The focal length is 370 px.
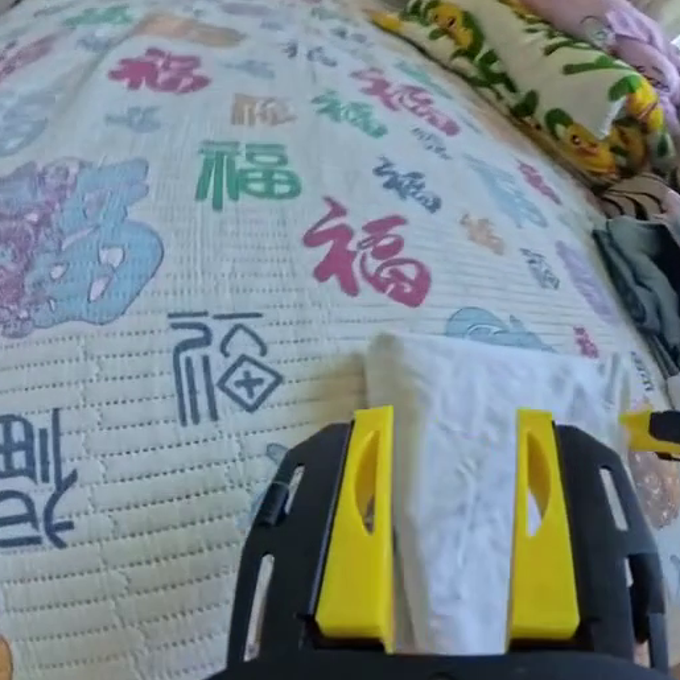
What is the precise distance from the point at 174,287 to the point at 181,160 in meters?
0.183

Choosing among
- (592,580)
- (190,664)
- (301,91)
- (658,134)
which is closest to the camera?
(592,580)

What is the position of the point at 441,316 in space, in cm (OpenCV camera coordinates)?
(10.3, -2.6, 37.5)

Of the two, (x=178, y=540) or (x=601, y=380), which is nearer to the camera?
(x=178, y=540)

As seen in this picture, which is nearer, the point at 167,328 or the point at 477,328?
the point at 167,328

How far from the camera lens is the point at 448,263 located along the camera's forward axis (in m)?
0.432

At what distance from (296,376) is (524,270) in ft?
1.338

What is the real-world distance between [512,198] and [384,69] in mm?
482

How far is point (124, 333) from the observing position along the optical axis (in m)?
0.257

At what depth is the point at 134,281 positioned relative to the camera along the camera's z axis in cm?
28.1

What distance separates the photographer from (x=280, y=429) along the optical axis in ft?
0.837

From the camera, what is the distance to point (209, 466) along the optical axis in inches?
8.92

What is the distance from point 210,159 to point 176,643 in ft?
1.420

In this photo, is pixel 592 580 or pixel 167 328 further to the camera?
pixel 167 328

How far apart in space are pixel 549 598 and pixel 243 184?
42.5 centimetres

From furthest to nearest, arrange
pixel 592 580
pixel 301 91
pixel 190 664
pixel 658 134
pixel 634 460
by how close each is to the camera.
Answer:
1. pixel 658 134
2. pixel 301 91
3. pixel 634 460
4. pixel 190 664
5. pixel 592 580

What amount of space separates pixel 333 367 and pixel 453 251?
0.249 metres

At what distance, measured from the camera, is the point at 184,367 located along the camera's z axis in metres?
0.258

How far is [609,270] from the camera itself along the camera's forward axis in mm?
732

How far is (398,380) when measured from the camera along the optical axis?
0.278 m

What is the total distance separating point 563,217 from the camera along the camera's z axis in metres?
0.756

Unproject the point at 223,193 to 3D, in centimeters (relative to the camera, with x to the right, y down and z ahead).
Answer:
(-12.4, -14.8, 37.1)

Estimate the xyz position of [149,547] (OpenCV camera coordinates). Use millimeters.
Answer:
(-120, 111, 188)
